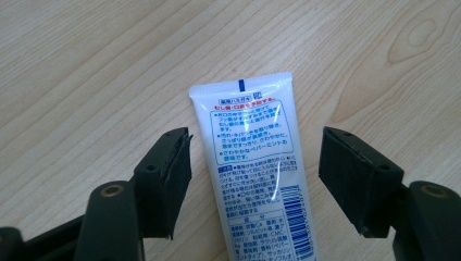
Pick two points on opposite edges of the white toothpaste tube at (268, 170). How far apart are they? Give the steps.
Real span ≈ 4.8 cm
Edge pixels: (212, 179), (304, 165)
Apparent span = √((304 − 212)² + (179 − 165)²) = 93 px
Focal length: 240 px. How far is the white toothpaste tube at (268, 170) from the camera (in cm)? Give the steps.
Distance from the camera = focal length × real span / apparent span = 240 × 4.8 / 93 = 12.4 cm
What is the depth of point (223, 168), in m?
0.123
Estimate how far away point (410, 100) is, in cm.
15.0
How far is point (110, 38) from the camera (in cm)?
15.1
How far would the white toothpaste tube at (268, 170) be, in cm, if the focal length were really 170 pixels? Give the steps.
Distance from the camera = focal length × real span / apparent span = 170 × 4.8 / 93 = 8.8 cm
